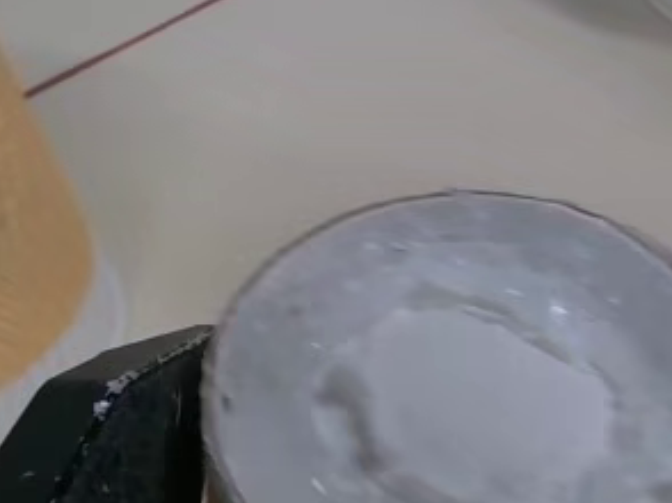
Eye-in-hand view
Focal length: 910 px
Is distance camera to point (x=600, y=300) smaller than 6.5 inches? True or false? true
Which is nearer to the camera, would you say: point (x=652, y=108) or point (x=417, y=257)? point (x=417, y=257)
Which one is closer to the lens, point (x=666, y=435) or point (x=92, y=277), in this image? point (x=666, y=435)
